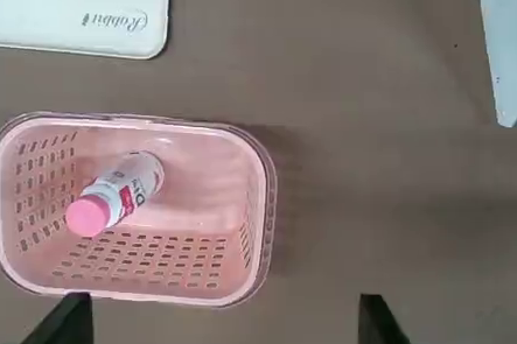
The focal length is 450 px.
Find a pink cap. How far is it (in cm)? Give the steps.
Pixel: (89, 213)
Edge pixels: (65, 215), (110, 215)
Size in the image = 110 - 65 = 45 px
Actual size: about 4.1 cm
Distance = focal length * actual size / size in the image = 450 * 4.1 / 45 = 41.0 cm
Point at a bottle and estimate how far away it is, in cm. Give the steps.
Pixel: (125, 188)
Edge pixels: (99, 176), (129, 213)
Size in the image = sqrt((129 - 99)^2 + (213 - 176)^2) = 48 px
Actual size: about 5.1 cm
Distance = focal length * actual size / size in the image = 450 * 5.1 / 48 = 47.8 cm
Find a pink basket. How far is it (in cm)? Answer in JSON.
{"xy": [195, 246], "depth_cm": 60.7}
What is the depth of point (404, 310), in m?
0.67
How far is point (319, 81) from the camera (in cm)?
61.3
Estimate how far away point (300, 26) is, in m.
0.60
